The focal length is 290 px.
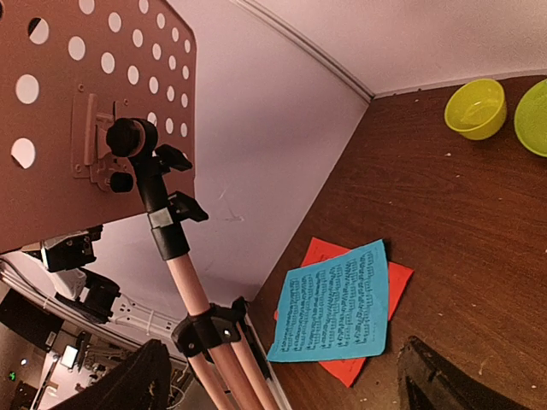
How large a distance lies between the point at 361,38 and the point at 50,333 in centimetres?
129.0

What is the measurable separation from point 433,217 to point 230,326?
352 millimetres

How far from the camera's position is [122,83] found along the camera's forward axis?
217mm

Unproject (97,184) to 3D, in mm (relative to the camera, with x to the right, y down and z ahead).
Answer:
(-141, -14, 198)

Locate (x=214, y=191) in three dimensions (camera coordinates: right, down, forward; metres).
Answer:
(-0.166, -0.030, 0.745)

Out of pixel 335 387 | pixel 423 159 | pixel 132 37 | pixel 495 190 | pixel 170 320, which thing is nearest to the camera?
pixel 132 37

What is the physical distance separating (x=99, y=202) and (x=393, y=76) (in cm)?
72.0

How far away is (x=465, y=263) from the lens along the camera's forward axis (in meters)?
0.324

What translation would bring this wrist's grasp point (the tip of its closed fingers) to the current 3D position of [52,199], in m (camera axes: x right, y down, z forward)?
(-0.151, -0.057, 0.060)

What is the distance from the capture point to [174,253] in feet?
0.703

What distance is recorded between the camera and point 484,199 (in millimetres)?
340

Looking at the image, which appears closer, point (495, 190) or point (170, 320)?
point (495, 190)

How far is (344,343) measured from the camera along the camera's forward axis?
16.71 inches

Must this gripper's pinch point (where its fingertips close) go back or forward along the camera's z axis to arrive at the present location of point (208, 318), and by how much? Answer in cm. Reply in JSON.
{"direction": "forward", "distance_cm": 12.7}

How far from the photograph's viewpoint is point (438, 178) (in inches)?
17.26

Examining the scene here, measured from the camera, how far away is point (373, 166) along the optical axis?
0.617 metres

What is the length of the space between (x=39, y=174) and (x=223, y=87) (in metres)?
0.627

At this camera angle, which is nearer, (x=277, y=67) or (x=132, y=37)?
(x=132, y=37)

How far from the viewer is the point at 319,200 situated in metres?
0.753

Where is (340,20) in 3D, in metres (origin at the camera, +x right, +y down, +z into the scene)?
(0.148, -0.430, 0.580)

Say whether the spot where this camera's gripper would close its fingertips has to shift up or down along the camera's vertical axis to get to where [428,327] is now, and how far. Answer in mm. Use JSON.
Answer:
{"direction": "down", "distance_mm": 110}

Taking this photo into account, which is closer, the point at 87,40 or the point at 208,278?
the point at 87,40

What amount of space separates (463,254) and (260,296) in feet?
1.778

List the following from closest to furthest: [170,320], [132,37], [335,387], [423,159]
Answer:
1. [132,37]
2. [335,387]
3. [423,159]
4. [170,320]

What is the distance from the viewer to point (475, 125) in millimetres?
394

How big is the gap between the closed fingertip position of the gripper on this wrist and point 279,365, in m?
0.519

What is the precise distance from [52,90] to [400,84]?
29.63 inches
